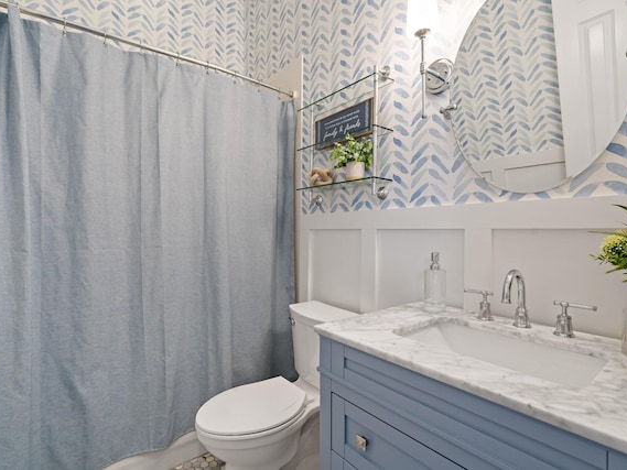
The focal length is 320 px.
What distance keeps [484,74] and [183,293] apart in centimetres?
153

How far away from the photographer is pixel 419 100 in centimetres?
127

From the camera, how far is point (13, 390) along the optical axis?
1.11 meters

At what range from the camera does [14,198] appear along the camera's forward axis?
3.75 feet

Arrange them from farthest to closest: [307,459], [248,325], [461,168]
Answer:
[248,325] → [307,459] → [461,168]

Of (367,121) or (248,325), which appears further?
(248,325)

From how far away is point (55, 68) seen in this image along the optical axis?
4.07ft

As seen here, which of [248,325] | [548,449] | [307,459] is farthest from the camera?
[248,325]

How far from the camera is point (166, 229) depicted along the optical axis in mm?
1485

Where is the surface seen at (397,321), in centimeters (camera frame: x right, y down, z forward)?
(26, 27, 99)

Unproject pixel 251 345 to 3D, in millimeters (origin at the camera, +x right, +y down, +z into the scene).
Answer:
(-347, 616, 1763)

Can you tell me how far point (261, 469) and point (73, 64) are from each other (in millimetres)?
1783

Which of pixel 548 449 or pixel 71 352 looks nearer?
pixel 548 449

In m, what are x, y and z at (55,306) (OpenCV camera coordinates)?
(-1.03, 0.29, 1.24)

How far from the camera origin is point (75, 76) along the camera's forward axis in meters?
1.28

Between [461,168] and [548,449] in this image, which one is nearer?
[548,449]

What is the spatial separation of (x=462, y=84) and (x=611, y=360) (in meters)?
0.92

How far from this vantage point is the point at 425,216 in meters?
1.23

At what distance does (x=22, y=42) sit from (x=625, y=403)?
2.00m

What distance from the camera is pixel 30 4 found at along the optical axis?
1.54 meters

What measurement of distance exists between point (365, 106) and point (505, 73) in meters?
0.56

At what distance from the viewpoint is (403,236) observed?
1.33 metres

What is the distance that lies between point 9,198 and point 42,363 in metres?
0.65
